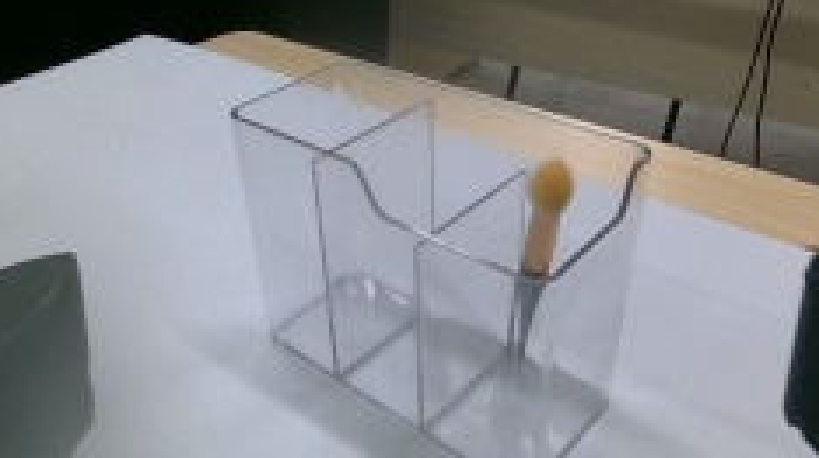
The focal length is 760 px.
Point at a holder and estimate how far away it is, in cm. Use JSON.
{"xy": [470, 344], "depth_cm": 22.3}
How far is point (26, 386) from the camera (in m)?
0.067
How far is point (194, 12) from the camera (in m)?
1.283
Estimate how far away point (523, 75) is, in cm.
222.6
